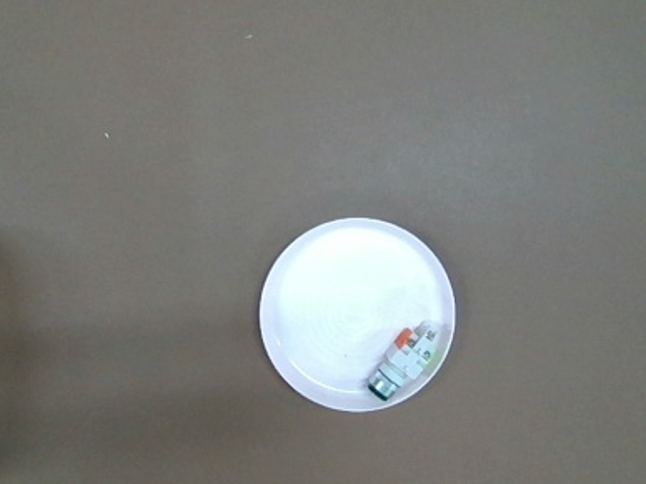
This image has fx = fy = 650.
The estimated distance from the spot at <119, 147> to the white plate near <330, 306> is twenty-six centimetres.
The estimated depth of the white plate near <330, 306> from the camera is sixty-two centimetres.
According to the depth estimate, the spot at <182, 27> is sixty-two centimetres from the camera.
